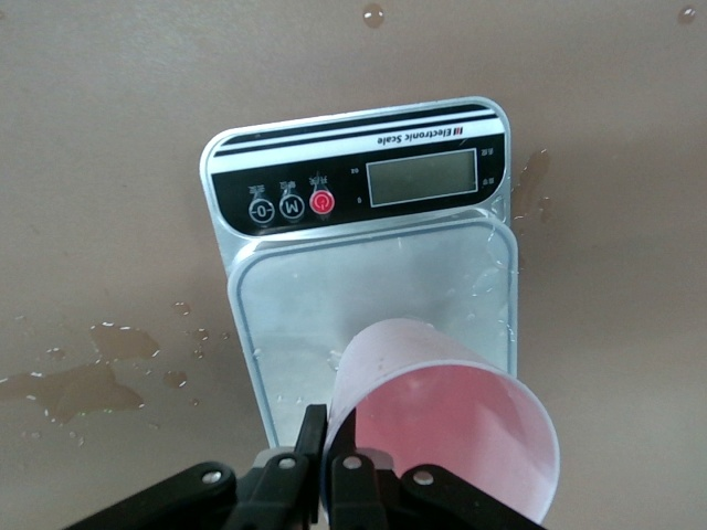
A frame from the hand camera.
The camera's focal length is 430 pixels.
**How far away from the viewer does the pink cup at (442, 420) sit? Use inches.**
8.3 inches

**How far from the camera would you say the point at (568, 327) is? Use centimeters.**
27.8 centimeters

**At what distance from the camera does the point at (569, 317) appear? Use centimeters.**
27.5 centimeters

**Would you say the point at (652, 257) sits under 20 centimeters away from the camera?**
no

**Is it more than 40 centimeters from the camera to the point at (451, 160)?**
no

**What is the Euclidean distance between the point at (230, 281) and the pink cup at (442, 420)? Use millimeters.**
124 millimeters

